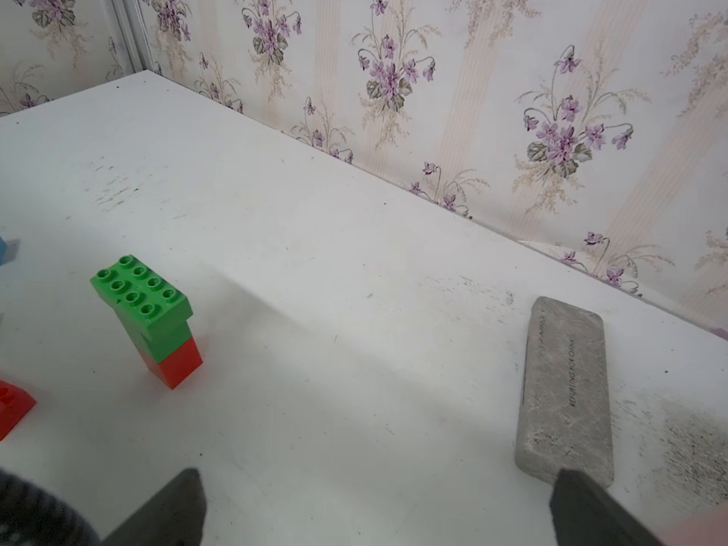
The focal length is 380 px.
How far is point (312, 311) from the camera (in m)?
0.393
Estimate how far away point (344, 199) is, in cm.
52.3
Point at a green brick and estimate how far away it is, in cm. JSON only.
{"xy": [142, 292], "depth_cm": 26.9}
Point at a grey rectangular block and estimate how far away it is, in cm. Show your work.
Location: (564, 390)
Opposite edges: (522, 388), (608, 393)
Size in the image = √((608 - 522)² + (393 - 388)²) = 86 px
True size ≈ 7.5 cm
Depth = focal length · true size / size in the image = 380 · 7.5 / 86 = 33.1 cm
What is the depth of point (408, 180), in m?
0.583
